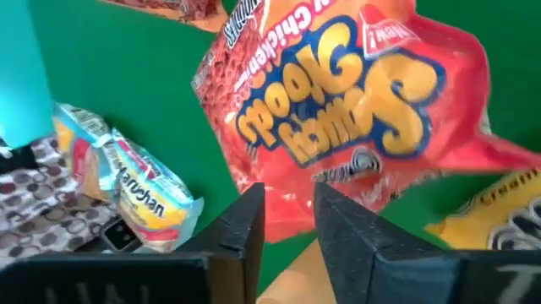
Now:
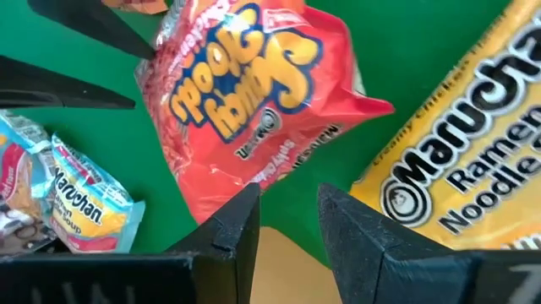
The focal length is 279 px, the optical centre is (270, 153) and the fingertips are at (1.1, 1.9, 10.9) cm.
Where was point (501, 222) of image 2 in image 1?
out of view
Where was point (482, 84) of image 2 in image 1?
out of view
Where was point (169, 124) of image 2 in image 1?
[236, 144]
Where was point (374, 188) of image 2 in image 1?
[479, 231]
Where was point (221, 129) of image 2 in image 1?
[296, 154]
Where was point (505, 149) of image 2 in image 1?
out of view
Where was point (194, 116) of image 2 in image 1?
[265, 139]
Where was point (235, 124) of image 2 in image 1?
[314, 150]
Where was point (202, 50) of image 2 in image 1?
[276, 69]
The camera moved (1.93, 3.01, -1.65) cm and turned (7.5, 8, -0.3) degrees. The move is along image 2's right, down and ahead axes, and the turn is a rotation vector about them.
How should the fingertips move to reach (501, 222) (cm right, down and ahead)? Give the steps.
Match in image 1: out of view, so can't triangulate
Estimated depth ≈ 10.8 cm
Right of the camera ≈ 9.1 cm
Down from the camera ≈ 2.7 cm
From the fingertips = (right, down, depth) - fingertips = (9.1, 2.7, 10.8) - (1.1, 1.9, 10.9) = (8.0, 0.8, -0.1) cm
Between the fingers? no
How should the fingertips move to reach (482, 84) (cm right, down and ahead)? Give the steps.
Match in image 1: out of view, so can't triangulate
Estimated depth ≈ 10.2 cm
Right of the camera ≈ 7.9 cm
Down from the camera ≈ -2.5 cm
From the fingertips = (right, down, depth) - fingertips = (7.9, -2.5, 10.2) - (1.1, 1.9, 10.9) = (6.8, -4.4, -0.7) cm
Between the fingers? no
